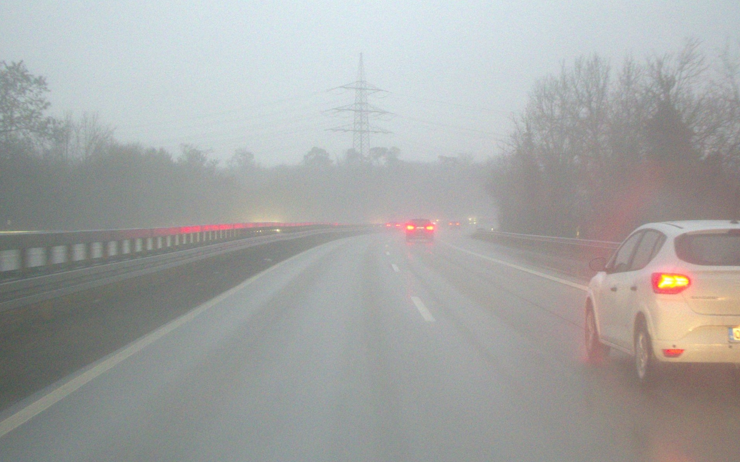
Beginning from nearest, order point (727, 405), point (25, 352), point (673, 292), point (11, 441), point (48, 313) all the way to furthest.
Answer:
1. point (11, 441)
2. point (727, 405)
3. point (673, 292)
4. point (25, 352)
5. point (48, 313)

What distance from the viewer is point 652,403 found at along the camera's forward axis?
403 inches

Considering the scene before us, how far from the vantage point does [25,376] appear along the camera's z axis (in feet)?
40.0

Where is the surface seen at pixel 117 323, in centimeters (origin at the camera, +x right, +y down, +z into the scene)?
(-337, 122, 1778)

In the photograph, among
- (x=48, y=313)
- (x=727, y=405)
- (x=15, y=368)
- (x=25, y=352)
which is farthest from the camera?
(x=48, y=313)

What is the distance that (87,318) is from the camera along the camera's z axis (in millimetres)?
17977

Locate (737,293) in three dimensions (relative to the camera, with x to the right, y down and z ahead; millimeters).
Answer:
(2774, 466, 10075)

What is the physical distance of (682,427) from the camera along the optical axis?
392 inches

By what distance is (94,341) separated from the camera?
15.6m

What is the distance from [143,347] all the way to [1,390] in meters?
3.78

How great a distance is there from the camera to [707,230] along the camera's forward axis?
10.9 meters

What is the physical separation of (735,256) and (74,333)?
8697 mm

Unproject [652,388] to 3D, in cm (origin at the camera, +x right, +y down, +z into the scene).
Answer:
(215, 119, 1015)

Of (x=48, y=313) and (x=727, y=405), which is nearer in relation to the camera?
(x=727, y=405)

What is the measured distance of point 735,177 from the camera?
10150 mm

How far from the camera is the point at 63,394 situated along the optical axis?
438 inches

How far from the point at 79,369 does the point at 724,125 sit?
21.0 feet

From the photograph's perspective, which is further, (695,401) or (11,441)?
(695,401)

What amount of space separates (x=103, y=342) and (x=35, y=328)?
1772 millimetres

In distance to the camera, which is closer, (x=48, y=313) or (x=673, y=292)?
(x=673, y=292)

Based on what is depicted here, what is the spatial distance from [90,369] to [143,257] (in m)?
11.8

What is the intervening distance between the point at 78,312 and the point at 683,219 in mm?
11199

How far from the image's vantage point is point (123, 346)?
1529cm
